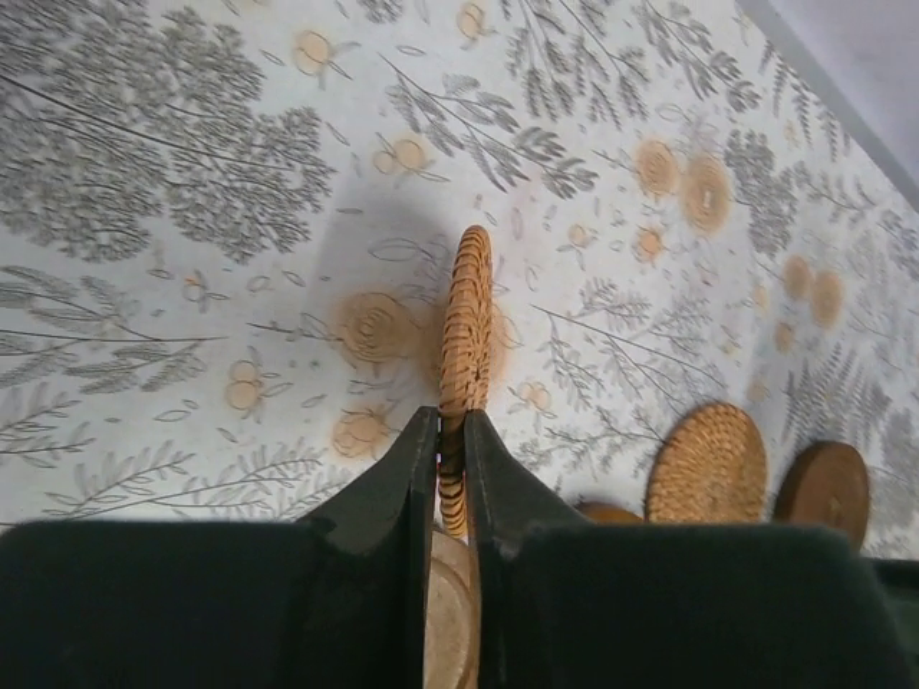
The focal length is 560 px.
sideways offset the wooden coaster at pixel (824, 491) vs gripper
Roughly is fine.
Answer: right by 0.25 m
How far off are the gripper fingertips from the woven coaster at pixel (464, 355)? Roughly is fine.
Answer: approximately 0.02 m
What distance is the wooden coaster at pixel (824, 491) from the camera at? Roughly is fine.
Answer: approximately 0.38 m
